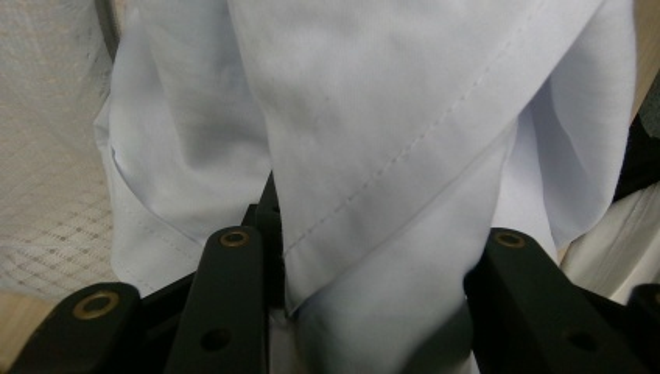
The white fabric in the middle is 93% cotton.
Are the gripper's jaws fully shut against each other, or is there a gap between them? There is a gap between them
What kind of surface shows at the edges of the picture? Light tan, like pale wood
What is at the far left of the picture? It is a whitish mesh material with a net-like pattern.
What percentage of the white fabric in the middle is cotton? 93%
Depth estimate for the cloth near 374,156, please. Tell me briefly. The cloth near 374,156 sits 0.057 metres from the camera.
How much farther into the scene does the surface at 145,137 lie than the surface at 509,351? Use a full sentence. The camera's distance to the surface at 145,137 is greater than its distance to the surface at 509,351 by 0.073 metres.
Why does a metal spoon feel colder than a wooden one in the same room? Metal conducts heat away from your hand faster than wood does.
